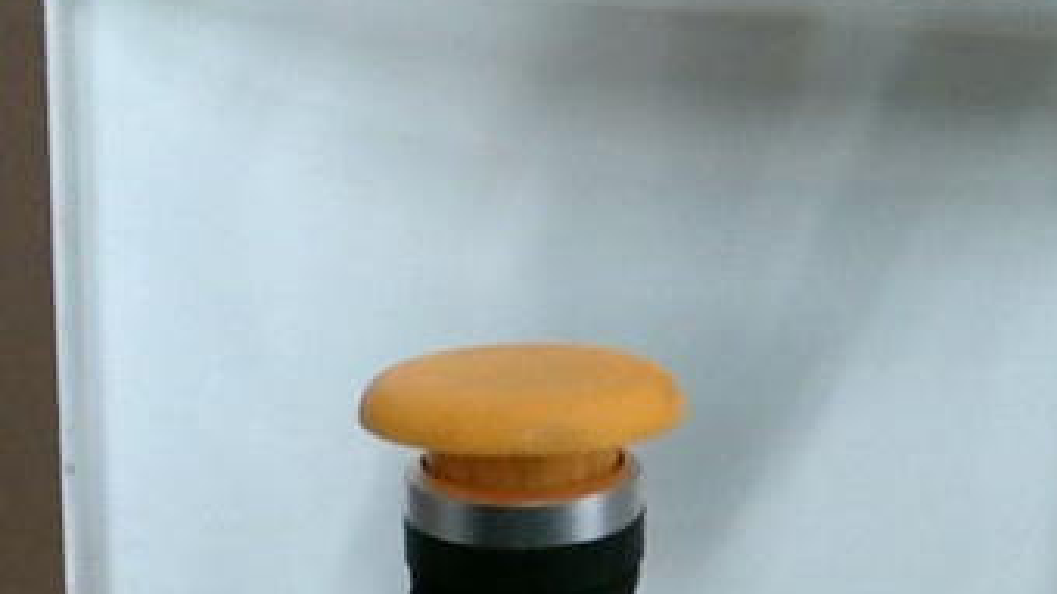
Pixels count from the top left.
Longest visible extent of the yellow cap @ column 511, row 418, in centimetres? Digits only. 3.8
